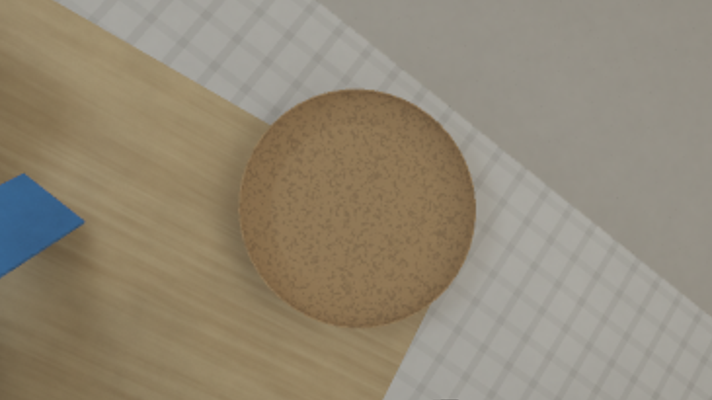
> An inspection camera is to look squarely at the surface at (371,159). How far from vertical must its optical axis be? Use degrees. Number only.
0
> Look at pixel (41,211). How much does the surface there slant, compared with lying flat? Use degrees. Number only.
43
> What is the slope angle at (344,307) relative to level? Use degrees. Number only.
35
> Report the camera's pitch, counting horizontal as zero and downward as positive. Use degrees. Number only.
80
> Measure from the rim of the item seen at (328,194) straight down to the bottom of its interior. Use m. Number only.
0.02
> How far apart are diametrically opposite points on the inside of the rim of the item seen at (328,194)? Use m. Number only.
0.15
